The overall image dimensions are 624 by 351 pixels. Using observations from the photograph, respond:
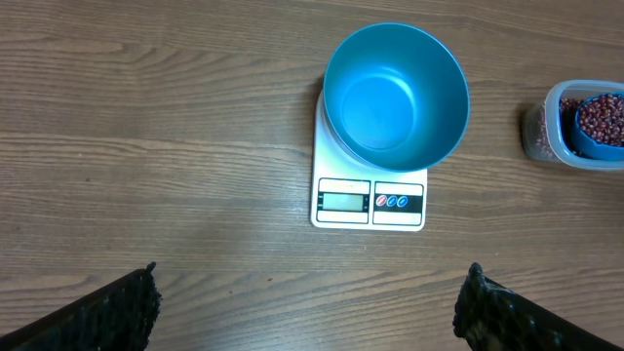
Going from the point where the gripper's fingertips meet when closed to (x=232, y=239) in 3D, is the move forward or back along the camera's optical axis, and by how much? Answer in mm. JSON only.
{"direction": "forward", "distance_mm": 293}

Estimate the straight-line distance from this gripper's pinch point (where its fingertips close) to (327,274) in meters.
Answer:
0.321

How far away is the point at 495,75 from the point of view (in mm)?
485

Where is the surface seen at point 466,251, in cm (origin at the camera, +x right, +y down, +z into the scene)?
(21.4, 10.5, 44.1)

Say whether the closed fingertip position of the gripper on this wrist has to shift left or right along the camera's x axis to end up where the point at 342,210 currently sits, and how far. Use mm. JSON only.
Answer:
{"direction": "right", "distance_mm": 38}

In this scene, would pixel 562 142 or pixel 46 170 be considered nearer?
pixel 46 170

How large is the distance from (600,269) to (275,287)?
488mm

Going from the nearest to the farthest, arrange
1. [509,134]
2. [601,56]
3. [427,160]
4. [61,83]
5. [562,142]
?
[427,160] < [61,83] < [562,142] < [509,134] < [601,56]

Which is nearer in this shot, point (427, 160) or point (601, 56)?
point (427, 160)

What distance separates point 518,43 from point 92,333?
62.2 centimetres

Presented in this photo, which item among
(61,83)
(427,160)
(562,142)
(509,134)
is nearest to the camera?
(427,160)

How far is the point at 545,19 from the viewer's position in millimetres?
515

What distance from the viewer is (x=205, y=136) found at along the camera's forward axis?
39.8cm

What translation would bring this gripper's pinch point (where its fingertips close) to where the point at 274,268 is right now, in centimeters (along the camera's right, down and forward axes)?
(-4.7, 8.1, 29.7)

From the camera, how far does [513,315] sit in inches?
2.83

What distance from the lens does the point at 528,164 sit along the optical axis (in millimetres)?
475

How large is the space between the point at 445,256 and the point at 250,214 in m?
0.270

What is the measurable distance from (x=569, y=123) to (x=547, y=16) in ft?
0.694

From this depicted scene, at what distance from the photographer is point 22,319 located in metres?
0.340

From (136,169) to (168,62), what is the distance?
141mm

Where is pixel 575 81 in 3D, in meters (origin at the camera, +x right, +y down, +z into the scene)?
(0.348, -0.126, 0.416)

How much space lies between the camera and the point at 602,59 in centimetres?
52.4

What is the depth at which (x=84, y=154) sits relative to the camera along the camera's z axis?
0.371m

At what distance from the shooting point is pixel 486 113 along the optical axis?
0.473 metres

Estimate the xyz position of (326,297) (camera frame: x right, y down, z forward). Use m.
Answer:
(0.016, 0.153, 0.399)

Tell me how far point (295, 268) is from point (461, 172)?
27.1 cm

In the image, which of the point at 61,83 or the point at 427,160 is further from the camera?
the point at 61,83
